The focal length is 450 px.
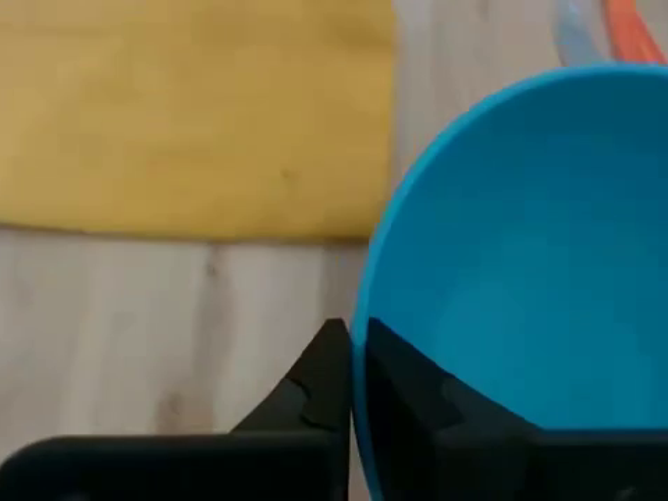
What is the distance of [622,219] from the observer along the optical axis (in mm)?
139

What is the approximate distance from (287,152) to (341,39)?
5.5 centimetres

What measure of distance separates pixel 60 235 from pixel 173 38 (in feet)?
0.327

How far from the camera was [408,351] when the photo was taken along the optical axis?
87mm

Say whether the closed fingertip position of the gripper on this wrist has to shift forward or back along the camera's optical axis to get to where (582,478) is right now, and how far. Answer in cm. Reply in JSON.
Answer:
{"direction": "back", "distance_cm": 7.2}

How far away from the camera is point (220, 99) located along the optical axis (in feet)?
0.626

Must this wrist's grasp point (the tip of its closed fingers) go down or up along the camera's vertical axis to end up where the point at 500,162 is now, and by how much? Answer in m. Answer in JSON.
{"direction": "up", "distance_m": 0.044}

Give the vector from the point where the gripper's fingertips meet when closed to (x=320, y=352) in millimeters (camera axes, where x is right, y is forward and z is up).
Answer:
(-6, -24, 1)

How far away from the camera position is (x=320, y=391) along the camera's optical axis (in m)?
0.069

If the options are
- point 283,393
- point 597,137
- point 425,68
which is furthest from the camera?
point 425,68

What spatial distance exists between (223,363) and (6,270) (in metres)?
0.100

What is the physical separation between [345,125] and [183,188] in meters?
0.072

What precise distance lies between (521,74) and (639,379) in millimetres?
140

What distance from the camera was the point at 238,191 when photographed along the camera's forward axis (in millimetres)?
182

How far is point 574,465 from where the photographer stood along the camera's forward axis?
0.037m

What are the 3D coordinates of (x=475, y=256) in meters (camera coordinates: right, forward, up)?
(0.041, 0.134, -0.002)

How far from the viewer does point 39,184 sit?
178 millimetres

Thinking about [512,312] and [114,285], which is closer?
[512,312]

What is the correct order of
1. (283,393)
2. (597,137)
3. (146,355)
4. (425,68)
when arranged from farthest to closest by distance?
1. (425,68)
2. (146,355)
3. (597,137)
4. (283,393)

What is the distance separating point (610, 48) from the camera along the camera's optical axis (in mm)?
217

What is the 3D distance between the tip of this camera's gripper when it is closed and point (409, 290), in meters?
0.024

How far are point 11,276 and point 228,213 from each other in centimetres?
9.4

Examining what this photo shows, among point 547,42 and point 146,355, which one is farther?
point 547,42

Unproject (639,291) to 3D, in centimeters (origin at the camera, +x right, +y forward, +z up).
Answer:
(9.3, 14.2, -1.3)

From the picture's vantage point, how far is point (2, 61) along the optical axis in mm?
191

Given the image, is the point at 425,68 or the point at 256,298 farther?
the point at 425,68

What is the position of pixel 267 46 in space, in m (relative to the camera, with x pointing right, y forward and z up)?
(-0.029, 0.196, 0.089)
